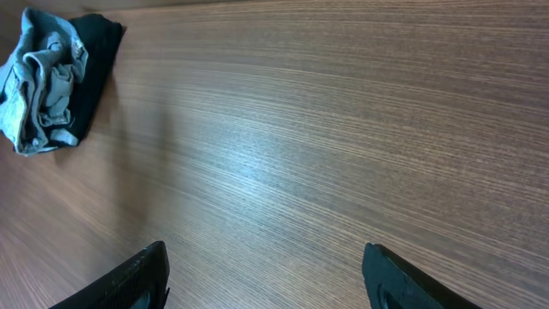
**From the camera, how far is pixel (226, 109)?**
~34.9 centimeters.

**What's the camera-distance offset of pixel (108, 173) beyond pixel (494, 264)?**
~23.4 centimeters.

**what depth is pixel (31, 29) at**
~47.3 centimeters.

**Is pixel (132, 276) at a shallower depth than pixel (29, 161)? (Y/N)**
Y.

